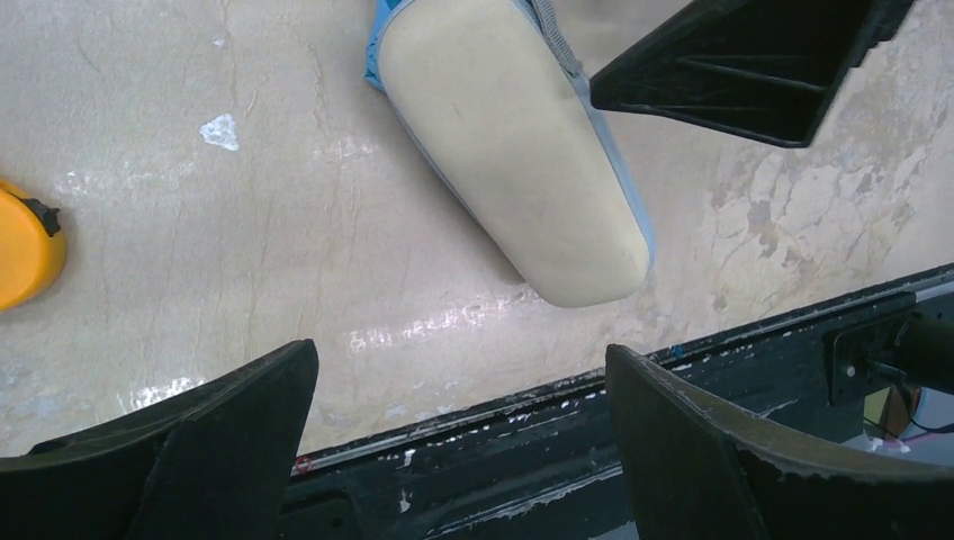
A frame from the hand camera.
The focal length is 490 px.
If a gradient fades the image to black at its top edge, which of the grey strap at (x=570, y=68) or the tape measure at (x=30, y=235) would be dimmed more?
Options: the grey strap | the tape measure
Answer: the grey strap
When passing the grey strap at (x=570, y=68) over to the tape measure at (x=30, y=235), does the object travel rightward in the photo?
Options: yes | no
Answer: no
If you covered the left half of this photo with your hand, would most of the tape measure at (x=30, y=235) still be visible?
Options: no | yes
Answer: no
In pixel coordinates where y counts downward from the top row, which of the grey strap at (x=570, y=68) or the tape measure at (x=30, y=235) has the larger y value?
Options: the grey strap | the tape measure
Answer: the tape measure
